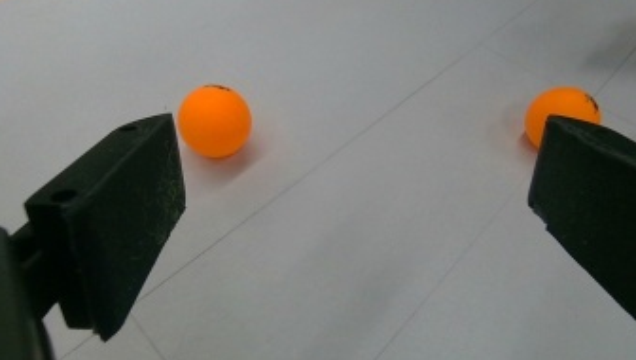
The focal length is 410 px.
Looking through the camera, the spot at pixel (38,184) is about 22.3 cm away.
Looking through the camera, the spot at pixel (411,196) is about 22.9 cm away.
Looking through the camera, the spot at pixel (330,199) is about 22.5 cm away.
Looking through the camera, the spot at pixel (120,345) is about 17.5 cm away.
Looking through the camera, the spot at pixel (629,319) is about 19.0 cm away.
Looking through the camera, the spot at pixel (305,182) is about 23.2 cm away.
